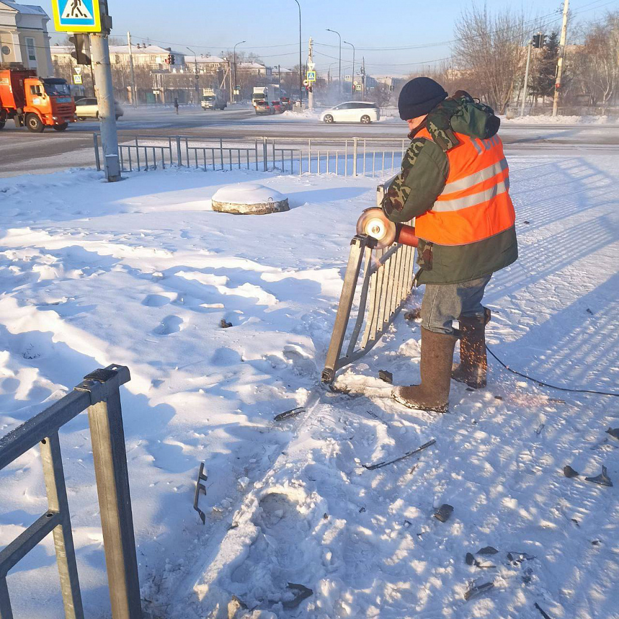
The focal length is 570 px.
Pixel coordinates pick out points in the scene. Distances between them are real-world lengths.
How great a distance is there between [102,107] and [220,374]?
10.2 metres

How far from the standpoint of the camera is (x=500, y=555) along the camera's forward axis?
2385mm

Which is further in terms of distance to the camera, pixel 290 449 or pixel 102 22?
pixel 102 22

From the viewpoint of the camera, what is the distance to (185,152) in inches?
750

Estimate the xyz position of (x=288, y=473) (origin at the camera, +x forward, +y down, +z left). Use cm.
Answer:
(286, 82, 10)

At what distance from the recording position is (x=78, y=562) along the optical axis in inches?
90.2

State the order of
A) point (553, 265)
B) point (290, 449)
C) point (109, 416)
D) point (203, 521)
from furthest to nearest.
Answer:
point (553, 265) → point (290, 449) → point (203, 521) → point (109, 416)

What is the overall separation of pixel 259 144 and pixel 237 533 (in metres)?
19.9

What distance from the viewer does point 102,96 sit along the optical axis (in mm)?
12094

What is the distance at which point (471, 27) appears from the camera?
4622 centimetres

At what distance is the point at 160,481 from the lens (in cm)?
280

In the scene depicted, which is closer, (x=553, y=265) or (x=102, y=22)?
(x=553, y=265)

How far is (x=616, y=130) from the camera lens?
3073cm

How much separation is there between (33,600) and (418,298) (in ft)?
14.2

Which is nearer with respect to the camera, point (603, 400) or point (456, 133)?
point (456, 133)

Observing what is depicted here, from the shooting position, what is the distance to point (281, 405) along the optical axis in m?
3.59

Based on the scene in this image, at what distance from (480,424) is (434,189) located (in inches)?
56.5

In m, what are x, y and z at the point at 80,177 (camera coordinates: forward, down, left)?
(12.66, -2.94, 5.09)

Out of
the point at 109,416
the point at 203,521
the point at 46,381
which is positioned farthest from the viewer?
the point at 46,381

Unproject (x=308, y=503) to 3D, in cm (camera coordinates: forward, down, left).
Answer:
(265, 90, 1)

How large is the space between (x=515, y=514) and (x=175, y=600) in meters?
1.54

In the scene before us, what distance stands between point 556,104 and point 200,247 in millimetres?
40949

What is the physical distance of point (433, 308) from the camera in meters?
3.34
